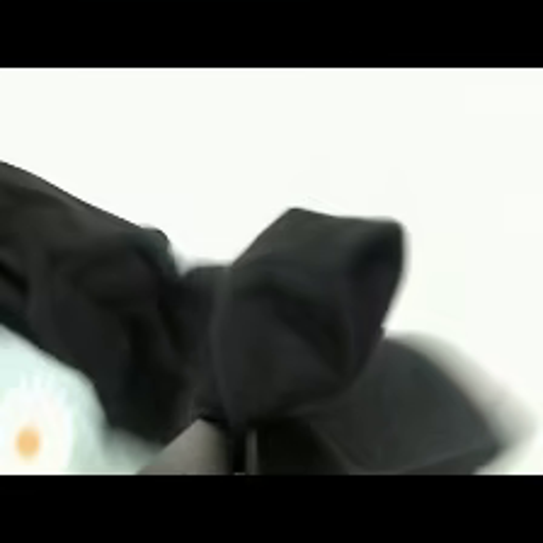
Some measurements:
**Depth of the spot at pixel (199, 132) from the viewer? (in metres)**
0.553 m

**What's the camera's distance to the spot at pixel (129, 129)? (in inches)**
23.5 in

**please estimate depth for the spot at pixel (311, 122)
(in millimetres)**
497 mm

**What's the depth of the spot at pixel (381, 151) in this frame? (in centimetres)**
46.0 cm

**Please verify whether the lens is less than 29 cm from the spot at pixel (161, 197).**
no

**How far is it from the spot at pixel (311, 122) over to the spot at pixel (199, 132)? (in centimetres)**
11.8 cm

